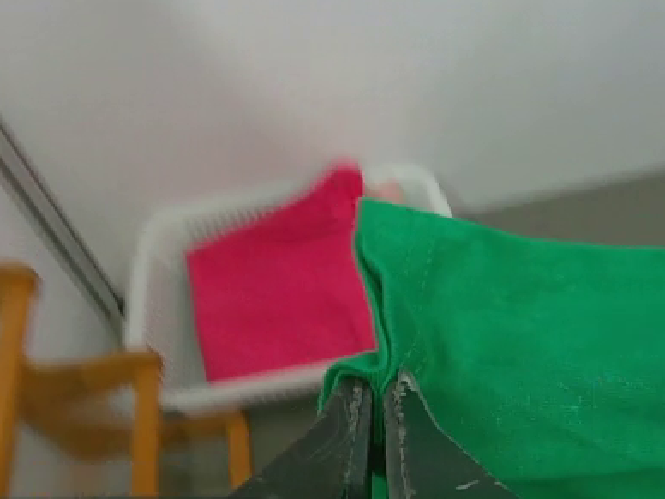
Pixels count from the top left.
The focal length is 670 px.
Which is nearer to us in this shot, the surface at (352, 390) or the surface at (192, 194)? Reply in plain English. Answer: Between the surface at (352, 390) and the surface at (192, 194), the one more in the foreground is the surface at (352, 390).
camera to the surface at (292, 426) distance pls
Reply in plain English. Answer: Along the camera's viewing axis, the surface at (292, 426) is 70.1 cm out.
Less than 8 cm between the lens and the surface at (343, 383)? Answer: Nope
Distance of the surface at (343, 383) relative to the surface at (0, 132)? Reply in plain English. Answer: The Euclidean distance from the surface at (0, 132) to the surface at (343, 383) measures 65.7 cm.
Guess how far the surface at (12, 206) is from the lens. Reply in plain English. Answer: The surface at (12, 206) lies at roughly 71.6 cm from the camera.
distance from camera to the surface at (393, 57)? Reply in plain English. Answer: Looking through the camera, the surface at (393, 57) is about 69.9 cm away.
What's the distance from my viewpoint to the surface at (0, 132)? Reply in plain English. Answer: From where the picture was taken, the surface at (0, 132) is about 68.4 cm away.
